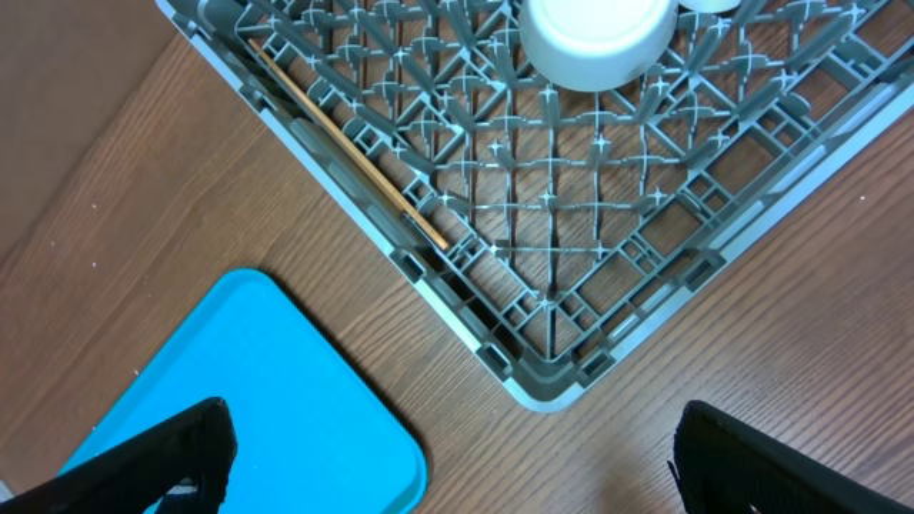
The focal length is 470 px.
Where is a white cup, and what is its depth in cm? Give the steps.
Location: (596, 34)
Endpoints: (523, 46), (667, 46)
Size in the image = 667 - 523 = 144 px
Actual size ≈ 10.4 cm
Depth = focal length · actual size / size in the image = 470 · 10.4 / 144 = 33.9 cm
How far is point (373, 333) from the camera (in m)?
0.460
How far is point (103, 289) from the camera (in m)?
0.544
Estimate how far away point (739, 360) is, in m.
0.380
